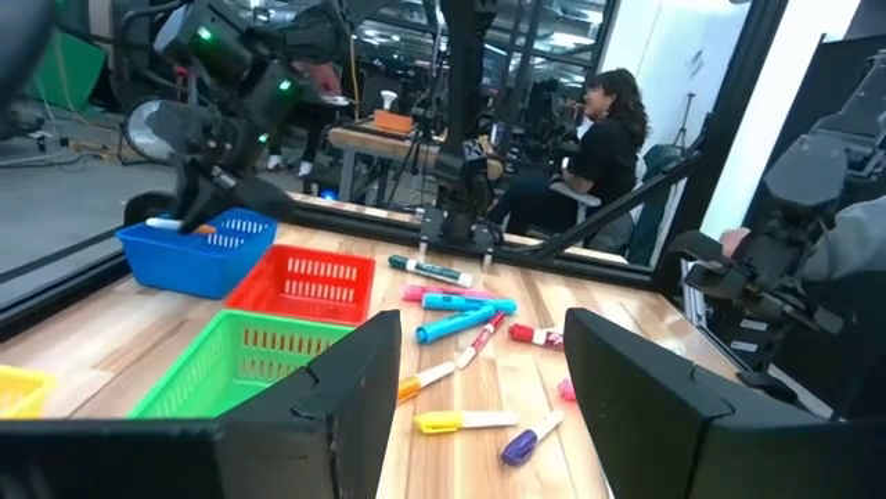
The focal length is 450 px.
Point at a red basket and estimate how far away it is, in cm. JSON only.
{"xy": [306, 283], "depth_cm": 50.4}
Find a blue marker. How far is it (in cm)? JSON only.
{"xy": [438, 330], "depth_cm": 47.5}
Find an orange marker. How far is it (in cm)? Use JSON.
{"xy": [432, 374], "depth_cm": 40.7}
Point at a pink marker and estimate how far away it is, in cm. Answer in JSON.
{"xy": [413, 291], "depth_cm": 56.3}
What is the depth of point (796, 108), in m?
2.600
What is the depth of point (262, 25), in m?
0.437
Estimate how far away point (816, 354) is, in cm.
235.5
